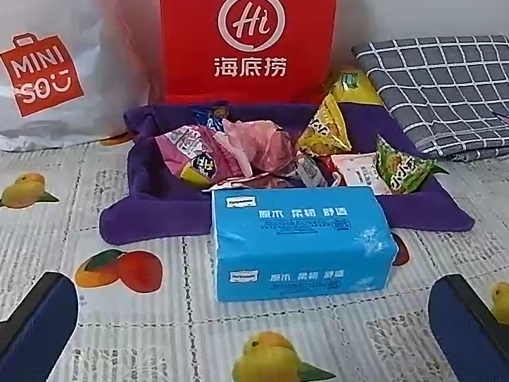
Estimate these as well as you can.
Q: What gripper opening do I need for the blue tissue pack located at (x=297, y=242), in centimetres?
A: ~10 cm
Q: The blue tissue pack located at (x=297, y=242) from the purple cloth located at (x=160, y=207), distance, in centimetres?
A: ~14 cm
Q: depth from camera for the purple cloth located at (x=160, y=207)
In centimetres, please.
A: ~41 cm
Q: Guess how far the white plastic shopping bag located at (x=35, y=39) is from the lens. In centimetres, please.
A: ~45 cm
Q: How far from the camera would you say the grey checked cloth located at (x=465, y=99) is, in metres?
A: ~0.63 m
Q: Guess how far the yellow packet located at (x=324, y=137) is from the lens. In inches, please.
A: ~20 in
